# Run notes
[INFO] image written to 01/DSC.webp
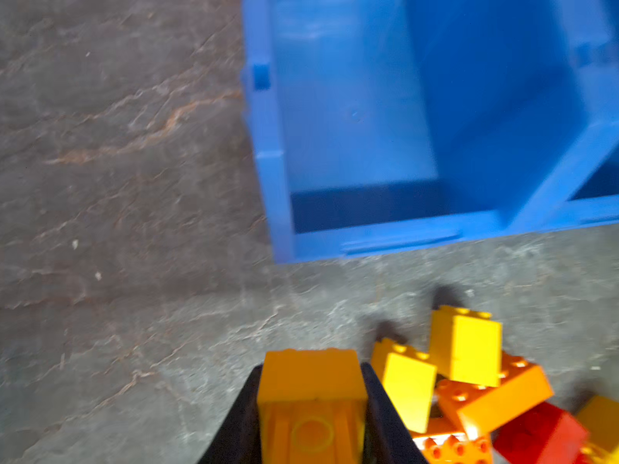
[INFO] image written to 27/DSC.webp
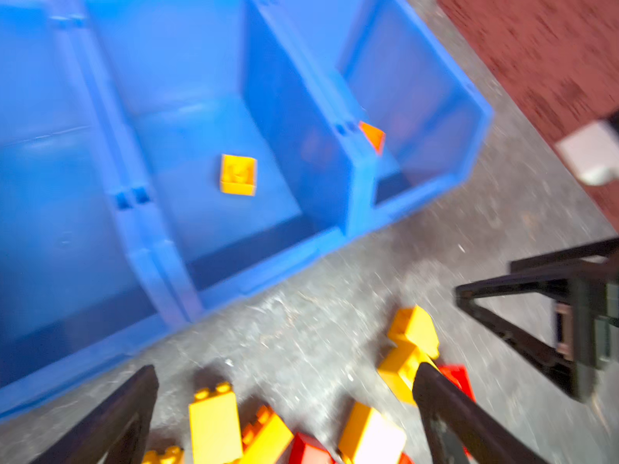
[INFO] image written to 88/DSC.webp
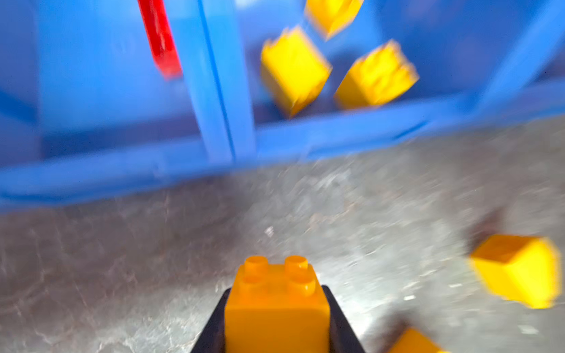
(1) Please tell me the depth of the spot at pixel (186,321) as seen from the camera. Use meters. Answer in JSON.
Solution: {"result_m": 0.157}
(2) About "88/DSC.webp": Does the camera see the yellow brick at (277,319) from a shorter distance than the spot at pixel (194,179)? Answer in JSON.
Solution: {"result": true}
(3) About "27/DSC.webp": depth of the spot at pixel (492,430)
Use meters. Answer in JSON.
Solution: {"result_m": 0.069}
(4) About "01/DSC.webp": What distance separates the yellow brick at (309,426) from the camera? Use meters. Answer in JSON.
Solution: {"result_m": 0.071}
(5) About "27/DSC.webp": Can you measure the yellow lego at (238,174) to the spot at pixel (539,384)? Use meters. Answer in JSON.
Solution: {"result_m": 0.384}
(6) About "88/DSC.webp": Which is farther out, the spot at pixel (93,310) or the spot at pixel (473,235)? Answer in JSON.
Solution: {"result": "spot at pixel (473,235)"}
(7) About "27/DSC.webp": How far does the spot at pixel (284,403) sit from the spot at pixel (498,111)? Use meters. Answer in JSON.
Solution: {"result_m": 0.517}
